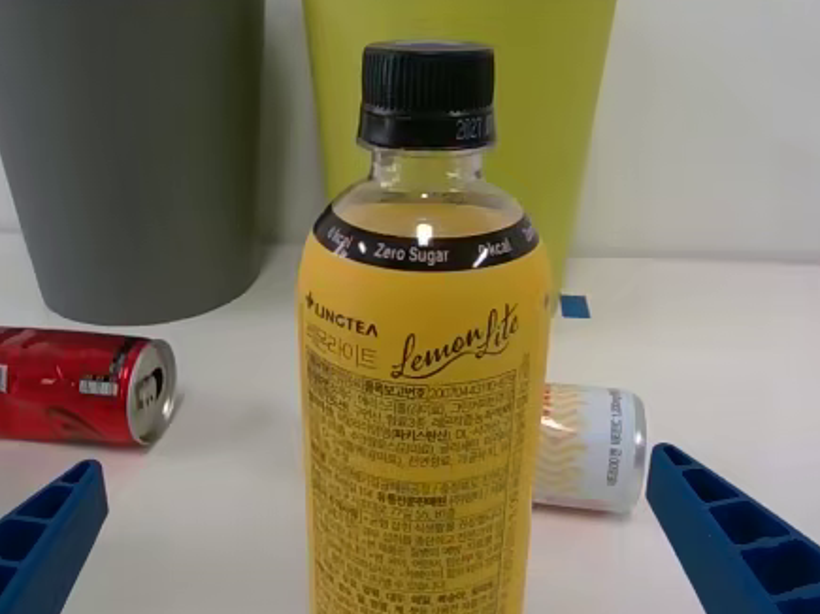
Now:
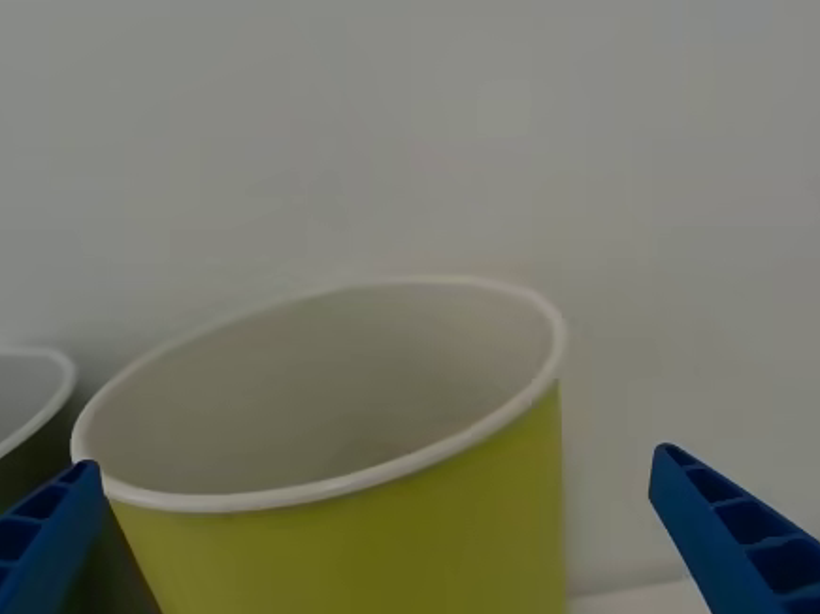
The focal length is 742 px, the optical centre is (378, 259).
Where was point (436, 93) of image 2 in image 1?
out of view
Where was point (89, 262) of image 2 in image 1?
out of view
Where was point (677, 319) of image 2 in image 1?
[708, 34]
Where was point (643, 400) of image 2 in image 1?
[666, 96]
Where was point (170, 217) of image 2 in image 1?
out of view
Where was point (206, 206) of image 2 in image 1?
out of view
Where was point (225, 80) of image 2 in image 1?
out of view
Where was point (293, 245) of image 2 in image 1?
out of view
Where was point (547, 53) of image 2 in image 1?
out of view
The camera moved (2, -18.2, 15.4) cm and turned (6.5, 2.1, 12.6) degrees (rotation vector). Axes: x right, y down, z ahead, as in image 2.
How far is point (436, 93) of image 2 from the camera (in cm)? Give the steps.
Same point in image 1: out of view, so can't triangulate
Depth: about 36.5 cm
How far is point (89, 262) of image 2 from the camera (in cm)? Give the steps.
Same point in image 1: out of view, so can't triangulate
Depth: about 38.3 cm
